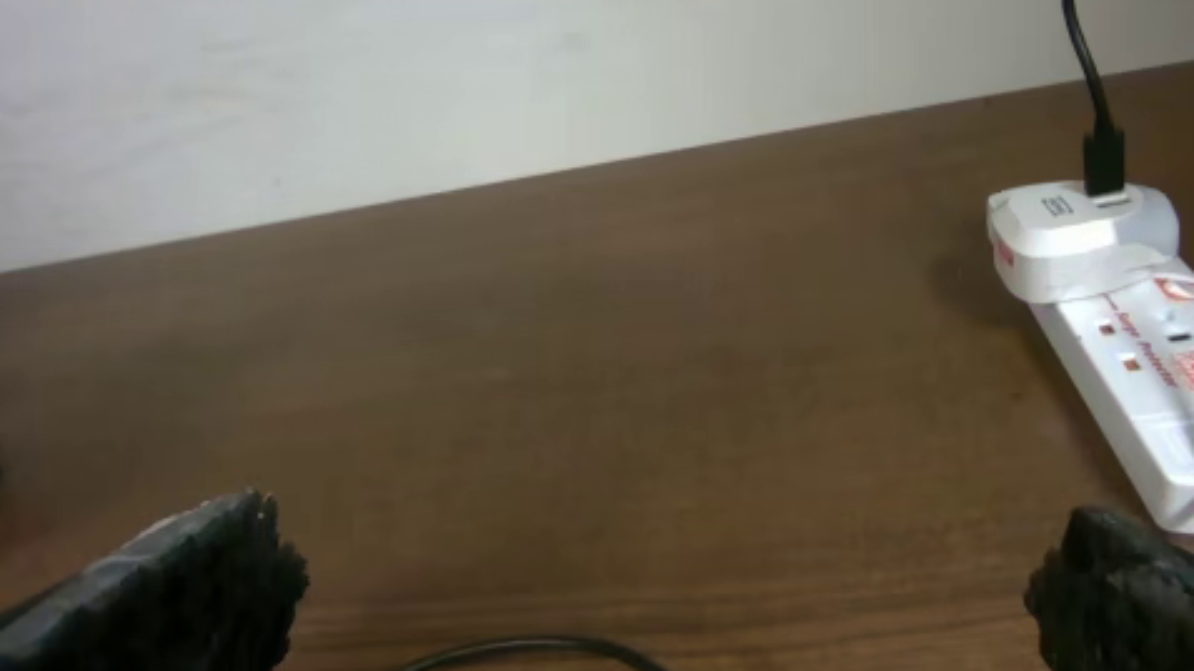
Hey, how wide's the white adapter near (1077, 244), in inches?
2
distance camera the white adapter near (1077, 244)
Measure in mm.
331
